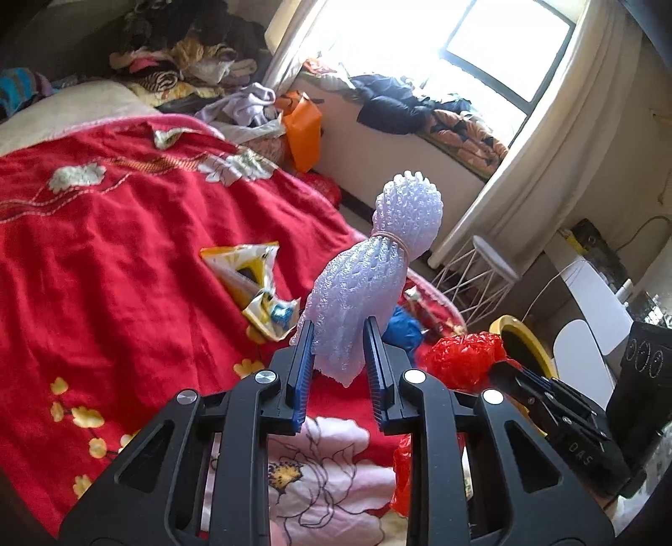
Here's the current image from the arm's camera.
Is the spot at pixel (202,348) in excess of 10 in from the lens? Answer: No.
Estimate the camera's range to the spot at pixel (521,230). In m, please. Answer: Depth: 1.125 m.
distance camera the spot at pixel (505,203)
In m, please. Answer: 1.094 m from the camera.
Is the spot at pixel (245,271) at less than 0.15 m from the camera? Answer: No.
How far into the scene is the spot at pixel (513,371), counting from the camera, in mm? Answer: Maybe 132 mm.
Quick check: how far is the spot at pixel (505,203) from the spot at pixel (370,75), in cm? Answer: 113.5 cm
